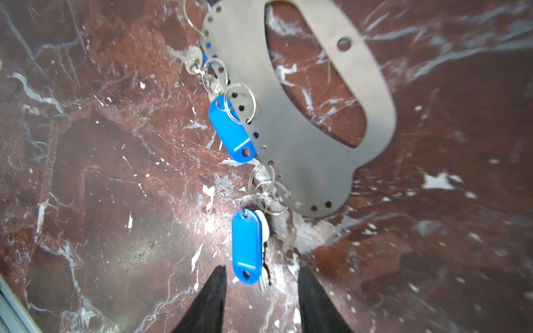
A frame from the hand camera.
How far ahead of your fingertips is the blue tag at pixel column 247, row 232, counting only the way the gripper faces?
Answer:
about 32 millimetres
